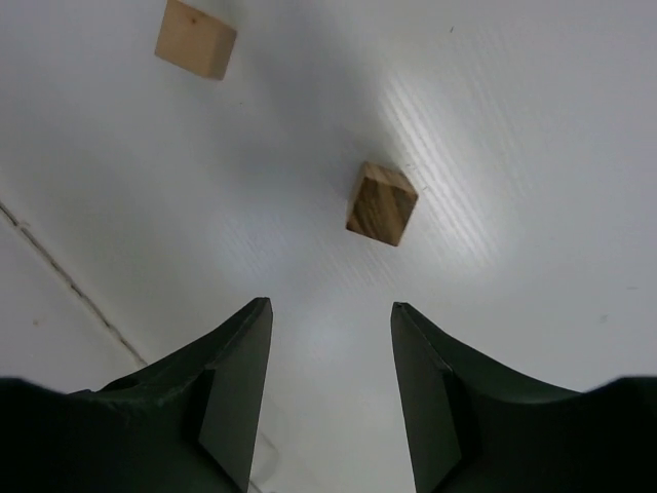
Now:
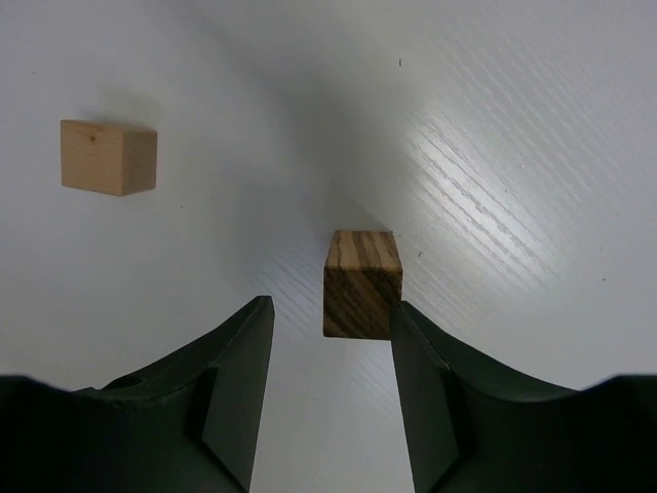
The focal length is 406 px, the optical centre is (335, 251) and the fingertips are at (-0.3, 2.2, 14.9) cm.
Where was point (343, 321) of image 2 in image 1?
[363, 221]
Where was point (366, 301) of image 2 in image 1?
[386, 211]
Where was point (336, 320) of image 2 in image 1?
[359, 219]
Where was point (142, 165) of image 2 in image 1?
[221, 57]
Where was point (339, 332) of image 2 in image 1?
[358, 228]
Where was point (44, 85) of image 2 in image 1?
out of view
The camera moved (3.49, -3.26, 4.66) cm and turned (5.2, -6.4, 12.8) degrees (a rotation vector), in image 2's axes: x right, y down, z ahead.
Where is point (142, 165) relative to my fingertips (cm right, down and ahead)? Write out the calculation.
In image 1: (221, 57)
Lens distortion: small
With the camera's turn undone = (221, 57) rotated by (-5.2, 6.4, -12.8) degrees = (238, 128)
Parallax in x = 238 - 142 = 96 px
Pixels from centre = 238 - 335 = -97 px
Depth = (focal length · move right - pixels from centre · move ahead) / parallax = (406 · 3.49 - (-97) · 4.66) / 96 = (1416.94 - (-452.02)) / 96 = 1868.96 / 96 = 19.5 cm
Right of the camera = (x - centre x) · depth / focal length = (142 - 335) · 19.5 / 406 = -9.3 cm
Down from the camera = (y - centre y) · depth / focal length = (165 - 251) · 19.5 / 406 = -4.1 cm
Offset = (right, down, depth) - fingertips = (-9.3, -4.1, 19.5) - (-0.3, 2.2, 14.9) = (-9.0, -6.3, 4.6) cm
Between the fingers? no
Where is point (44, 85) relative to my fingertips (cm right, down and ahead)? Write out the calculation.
In image 1: out of view, so can't triangulate
Depth by eye ≈ 19.9 cm
Right of the camera ≈ -14.5 cm
Down from the camera ≈ -8.3 cm
Offset = (right, down, depth) - fingertips = (-14.5, -8.3, 19.9) - (-0.3, 2.2, 14.9) = (-14.2, -10.5, 5.0) cm
Between the fingers? no
